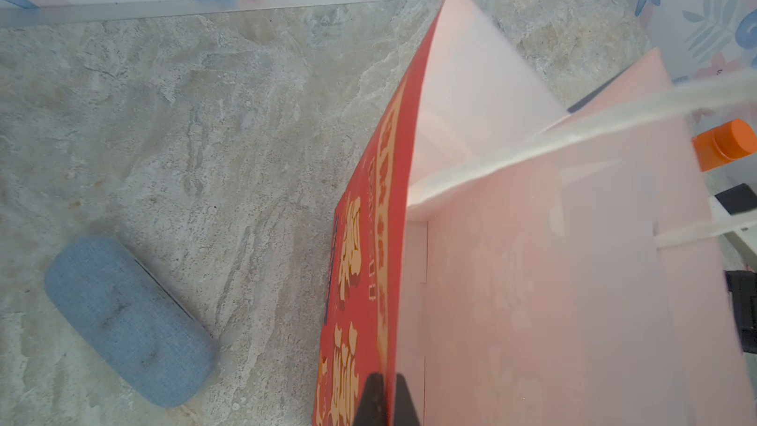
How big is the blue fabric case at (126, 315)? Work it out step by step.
Physical size ≈ 15.9 cm
Opposite edges: (63, 250), (198, 389)
Apparent size = √((198 − 63)² + (389 − 250)²) = 194 px
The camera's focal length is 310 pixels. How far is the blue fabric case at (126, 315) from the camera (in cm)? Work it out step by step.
Depth = focal length × physical size ÷ apparent size = 310 × 15.9 ÷ 194 = 25.4 cm
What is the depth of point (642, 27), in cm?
69.8
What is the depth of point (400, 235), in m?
0.07
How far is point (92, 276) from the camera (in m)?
0.26
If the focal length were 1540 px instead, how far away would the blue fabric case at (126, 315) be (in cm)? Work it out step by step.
Depth = focal length × physical size ÷ apparent size = 1540 × 15.9 ÷ 194 = 126.2 cm
